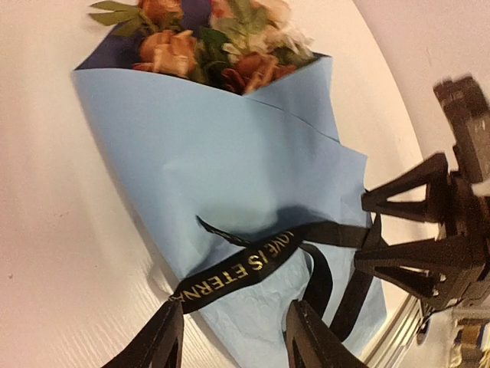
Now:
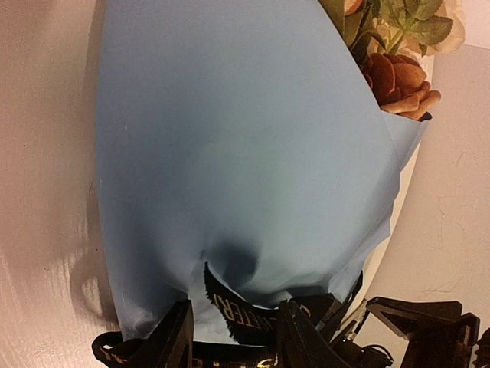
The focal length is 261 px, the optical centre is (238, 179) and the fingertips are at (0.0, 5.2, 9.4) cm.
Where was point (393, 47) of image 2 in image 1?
[248, 49]
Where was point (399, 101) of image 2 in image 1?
[248, 83]
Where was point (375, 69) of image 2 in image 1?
[232, 77]
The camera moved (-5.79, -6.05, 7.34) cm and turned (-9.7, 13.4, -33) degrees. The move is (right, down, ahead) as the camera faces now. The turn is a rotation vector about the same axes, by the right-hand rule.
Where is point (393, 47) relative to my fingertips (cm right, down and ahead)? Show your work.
In image 1: (248, 49)
Lens distortion: too large to triangulate
Depth ≈ 12.4 cm
Right of the camera ≈ 9.3 cm
Down from the camera ≈ -7.9 cm
Offset = (right, down, depth) - fingertips = (9.3, -7.9, 12.4) - (0.0, 5.2, 9.4) = (9.3, -13.1, 3.0) cm
Between the fingers? no
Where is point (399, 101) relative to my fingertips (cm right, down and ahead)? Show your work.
In image 1: (248, 83)
Lens distortion: too large to triangulate
Depth ≈ 9.7 cm
Right of the camera ≈ 7.1 cm
Down from the camera ≈ -3.4 cm
Offset = (right, down, depth) - fingertips = (7.1, -3.4, 9.7) - (0.0, 5.2, 9.4) = (7.1, -8.6, 0.3) cm
Between the fingers? no
